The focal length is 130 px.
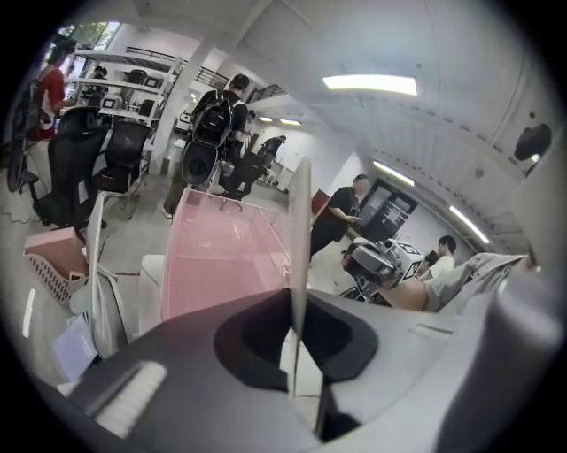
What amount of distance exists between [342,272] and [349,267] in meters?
2.662

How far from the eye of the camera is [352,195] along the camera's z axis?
1.502 metres

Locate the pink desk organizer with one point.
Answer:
[226,257]

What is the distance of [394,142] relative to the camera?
2068 millimetres

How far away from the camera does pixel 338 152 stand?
123.55 inches

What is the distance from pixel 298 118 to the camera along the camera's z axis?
3.841 meters

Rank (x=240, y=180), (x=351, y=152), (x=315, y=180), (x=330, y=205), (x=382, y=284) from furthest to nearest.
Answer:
1. (x=315, y=180)
2. (x=351, y=152)
3. (x=240, y=180)
4. (x=330, y=205)
5. (x=382, y=284)

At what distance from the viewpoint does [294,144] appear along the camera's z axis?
13.613ft

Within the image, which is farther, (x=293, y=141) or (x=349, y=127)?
(x=293, y=141)

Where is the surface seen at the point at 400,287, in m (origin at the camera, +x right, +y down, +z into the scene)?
(0.256, 0.141, 0.222)

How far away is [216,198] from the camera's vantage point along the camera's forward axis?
0.359 m

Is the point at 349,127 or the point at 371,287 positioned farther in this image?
the point at 349,127

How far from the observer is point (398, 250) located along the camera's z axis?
9.20 inches

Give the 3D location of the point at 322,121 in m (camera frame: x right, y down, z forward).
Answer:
(1.001, -2.792, 3.010)

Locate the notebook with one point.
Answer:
[300,231]

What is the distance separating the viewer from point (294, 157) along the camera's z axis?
13.599ft

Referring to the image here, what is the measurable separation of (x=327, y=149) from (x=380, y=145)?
1409 millimetres

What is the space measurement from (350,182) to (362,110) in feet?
6.474

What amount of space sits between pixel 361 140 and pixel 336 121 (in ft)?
2.595
